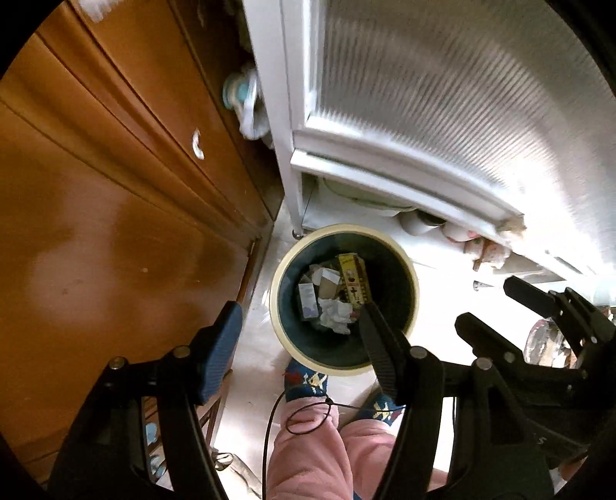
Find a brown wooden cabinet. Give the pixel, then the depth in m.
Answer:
(116, 200), 0.102 m

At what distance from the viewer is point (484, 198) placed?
164mm

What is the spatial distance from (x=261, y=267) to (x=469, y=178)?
0.514 m

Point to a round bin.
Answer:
(412, 269)

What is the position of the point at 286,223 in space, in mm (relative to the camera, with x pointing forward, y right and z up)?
(614, -44, 51)

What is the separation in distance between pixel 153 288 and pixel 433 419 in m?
0.203

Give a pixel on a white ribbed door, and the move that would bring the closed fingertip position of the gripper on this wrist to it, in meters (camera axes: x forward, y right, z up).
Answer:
[443, 115], offset (-0.015, 0.089, 0.115)

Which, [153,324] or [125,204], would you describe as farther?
[153,324]

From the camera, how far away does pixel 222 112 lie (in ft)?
0.566

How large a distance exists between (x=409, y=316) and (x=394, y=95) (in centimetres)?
32.9

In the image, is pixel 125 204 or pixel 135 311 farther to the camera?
pixel 135 311

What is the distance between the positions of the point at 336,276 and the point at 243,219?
0.743 feet

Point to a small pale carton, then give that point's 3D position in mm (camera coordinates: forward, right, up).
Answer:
(308,302), at (485, 11, -123)

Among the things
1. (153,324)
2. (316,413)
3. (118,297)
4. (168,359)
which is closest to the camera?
(168,359)

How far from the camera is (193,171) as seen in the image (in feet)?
0.559

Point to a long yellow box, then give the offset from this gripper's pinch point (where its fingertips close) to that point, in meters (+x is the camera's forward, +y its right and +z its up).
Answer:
(353, 279), offset (0.335, 0.101, -0.037)

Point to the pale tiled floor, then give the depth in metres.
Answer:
(443,285), 0.584 metres

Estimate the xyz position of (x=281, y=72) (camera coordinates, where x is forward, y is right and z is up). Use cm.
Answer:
(11.3, -1.3, 10.1)

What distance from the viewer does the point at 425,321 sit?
22.62 inches

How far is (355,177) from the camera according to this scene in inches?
7.88

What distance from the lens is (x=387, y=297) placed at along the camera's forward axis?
42.9 centimetres

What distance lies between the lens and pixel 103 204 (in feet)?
0.304

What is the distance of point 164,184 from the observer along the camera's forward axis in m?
0.143
